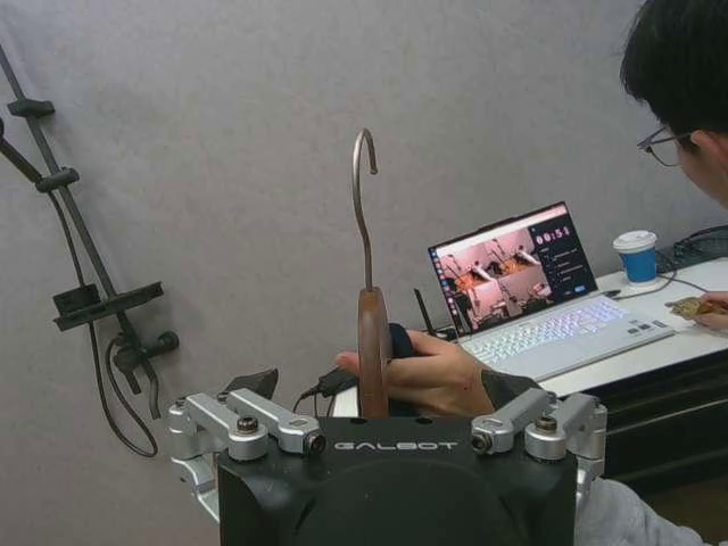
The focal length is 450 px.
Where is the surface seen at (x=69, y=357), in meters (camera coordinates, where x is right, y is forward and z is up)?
(-0.902, 1.376, -0.256)

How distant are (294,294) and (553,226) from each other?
721 millimetres

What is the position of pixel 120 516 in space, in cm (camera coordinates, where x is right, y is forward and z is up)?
(-81.2, 149.6, -82.0)

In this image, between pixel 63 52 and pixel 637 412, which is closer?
pixel 637 412

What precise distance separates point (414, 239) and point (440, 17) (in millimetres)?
577

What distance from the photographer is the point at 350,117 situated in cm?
119.6

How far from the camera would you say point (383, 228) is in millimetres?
1258

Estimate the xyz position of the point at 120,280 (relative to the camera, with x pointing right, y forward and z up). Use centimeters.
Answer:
(-71.2, 131.9, -1.4)

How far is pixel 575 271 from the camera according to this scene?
1.058 m

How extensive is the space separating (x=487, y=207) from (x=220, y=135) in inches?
30.05

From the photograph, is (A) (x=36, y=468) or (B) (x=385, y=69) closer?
(B) (x=385, y=69)

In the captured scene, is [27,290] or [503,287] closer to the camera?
[503,287]

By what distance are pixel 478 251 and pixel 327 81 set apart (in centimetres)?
60.0

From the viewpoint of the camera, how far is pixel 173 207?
1266 mm

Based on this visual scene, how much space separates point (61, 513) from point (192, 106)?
1421mm

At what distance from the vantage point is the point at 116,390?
1.357 meters

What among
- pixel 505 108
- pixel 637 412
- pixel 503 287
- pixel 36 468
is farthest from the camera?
pixel 36 468

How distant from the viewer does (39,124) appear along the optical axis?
119.9 centimetres

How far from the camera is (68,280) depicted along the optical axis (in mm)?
1323

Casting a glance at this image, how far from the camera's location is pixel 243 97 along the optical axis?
1194 millimetres

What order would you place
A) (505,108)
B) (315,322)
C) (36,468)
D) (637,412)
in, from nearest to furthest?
(637,412) < (505,108) < (315,322) < (36,468)

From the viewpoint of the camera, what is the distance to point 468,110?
3.877 ft

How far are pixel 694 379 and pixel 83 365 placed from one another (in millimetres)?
1566
